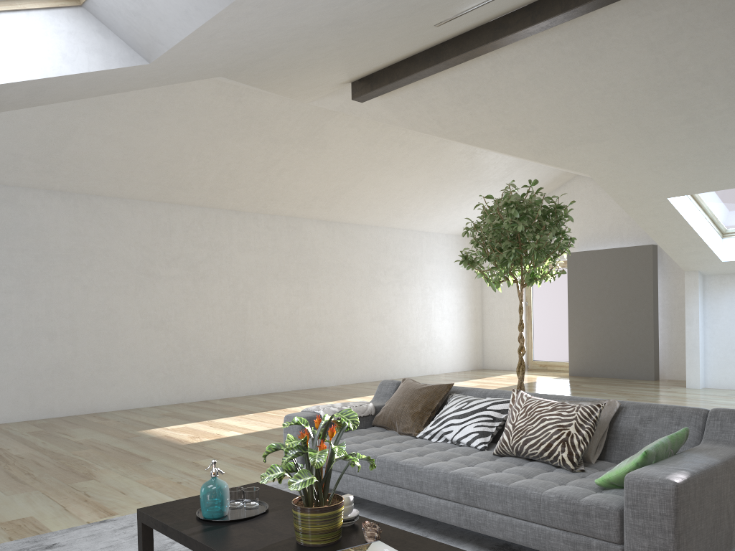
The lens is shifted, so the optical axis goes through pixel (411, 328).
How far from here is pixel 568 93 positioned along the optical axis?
244 inches

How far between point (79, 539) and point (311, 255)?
7428 millimetres

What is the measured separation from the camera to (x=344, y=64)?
17.6 ft

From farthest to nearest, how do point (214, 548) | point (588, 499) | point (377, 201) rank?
point (377, 201), point (588, 499), point (214, 548)

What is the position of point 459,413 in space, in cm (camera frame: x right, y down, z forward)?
(27, 49, 369)

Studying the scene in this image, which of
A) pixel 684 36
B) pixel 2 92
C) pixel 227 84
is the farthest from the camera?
pixel 227 84

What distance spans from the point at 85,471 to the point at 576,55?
17.7ft

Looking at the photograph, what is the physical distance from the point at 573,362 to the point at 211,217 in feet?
21.9

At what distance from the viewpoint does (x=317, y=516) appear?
227 centimetres

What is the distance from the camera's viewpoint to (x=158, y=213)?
28.4 ft

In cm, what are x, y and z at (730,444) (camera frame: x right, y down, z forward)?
(141, 51, 281)

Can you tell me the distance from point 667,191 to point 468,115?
2.51 metres

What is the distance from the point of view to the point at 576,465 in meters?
2.97

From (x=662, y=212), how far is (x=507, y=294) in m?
5.26

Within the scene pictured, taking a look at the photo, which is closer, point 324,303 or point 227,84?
point 227,84

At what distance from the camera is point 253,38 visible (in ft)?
11.3

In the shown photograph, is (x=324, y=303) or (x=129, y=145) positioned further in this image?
(x=324, y=303)

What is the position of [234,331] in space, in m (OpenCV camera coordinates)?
(-2.63, 0.05, 9.45)

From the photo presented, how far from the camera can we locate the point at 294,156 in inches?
335

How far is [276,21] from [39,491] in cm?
346

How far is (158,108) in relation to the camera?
272 inches

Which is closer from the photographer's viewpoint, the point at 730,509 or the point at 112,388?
the point at 730,509

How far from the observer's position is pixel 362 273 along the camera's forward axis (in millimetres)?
11160
